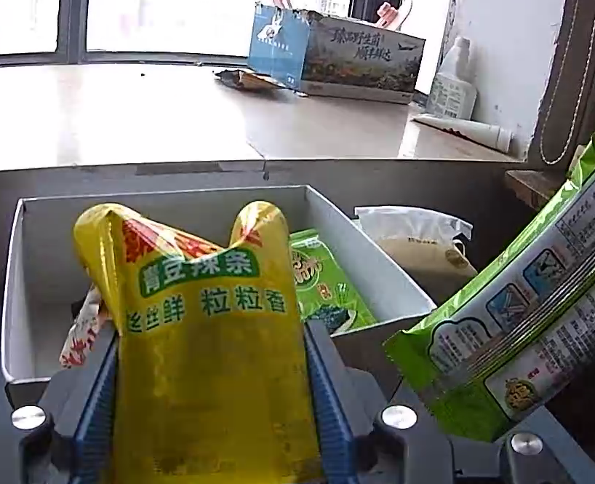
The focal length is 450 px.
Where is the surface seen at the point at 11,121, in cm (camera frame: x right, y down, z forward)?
(-34.3, -14.5, 44.8)

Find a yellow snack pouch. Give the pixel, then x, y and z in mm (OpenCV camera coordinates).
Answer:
(209, 367), at (-19, 29, 98)

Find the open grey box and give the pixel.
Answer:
[20, 286]

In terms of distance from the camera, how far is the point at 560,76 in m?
0.678

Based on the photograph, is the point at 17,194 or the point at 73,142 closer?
the point at 17,194

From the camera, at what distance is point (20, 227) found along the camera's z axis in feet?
1.018

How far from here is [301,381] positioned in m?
0.103

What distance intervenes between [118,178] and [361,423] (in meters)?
0.387

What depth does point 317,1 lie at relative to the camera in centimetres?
101.3

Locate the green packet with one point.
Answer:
(535, 316)

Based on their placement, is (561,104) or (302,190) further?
(561,104)

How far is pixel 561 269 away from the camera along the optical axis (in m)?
0.169

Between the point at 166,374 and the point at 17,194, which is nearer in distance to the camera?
the point at 166,374

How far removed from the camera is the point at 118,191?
1.351 feet

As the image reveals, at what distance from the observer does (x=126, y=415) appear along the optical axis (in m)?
0.090

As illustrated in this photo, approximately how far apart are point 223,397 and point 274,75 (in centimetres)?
85.3

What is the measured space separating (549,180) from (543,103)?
0.139 m

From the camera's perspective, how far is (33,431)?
6.4 cm

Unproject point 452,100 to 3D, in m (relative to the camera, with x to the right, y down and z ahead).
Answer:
(0.319, -0.272, 0.828)

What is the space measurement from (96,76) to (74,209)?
1.478 ft
